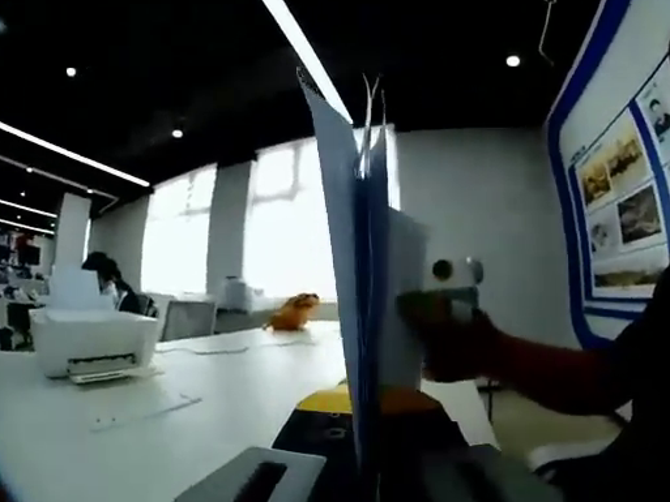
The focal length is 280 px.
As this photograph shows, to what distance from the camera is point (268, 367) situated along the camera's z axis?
79.2cm

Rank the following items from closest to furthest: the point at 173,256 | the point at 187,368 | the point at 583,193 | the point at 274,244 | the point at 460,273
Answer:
the point at 460,273 < the point at 187,368 < the point at 583,193 < the point at 274,244 < the point at 173,256

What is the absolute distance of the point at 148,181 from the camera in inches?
141.22

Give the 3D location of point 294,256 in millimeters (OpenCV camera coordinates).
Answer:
(-410, 52, 2774)

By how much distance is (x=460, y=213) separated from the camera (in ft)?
7.361

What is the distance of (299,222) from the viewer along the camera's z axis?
9.214 feet

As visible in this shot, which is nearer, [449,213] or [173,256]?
[449,213]

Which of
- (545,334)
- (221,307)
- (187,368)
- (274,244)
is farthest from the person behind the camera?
(274,244)

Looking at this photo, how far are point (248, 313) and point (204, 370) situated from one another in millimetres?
1669

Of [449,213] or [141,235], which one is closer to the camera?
[449,213]

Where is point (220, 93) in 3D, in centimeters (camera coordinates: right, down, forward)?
(-118.5, -156.2, 225.3)

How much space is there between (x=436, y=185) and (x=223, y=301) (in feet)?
7.338

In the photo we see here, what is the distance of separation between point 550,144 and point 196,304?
3186mm

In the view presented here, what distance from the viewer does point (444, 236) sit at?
227.1 cm

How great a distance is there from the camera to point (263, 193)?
3037 mm

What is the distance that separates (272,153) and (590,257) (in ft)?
11.031

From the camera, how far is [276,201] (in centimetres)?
295.3

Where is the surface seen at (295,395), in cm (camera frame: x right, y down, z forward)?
(-9.5, 32.4, 55.7)

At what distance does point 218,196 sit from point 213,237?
1.740 ft

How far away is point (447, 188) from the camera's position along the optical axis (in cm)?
232.1

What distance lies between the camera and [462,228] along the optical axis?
221.6 centimetres

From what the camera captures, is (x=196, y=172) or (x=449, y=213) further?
(x=196, y=172)

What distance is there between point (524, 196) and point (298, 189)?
2258 mm
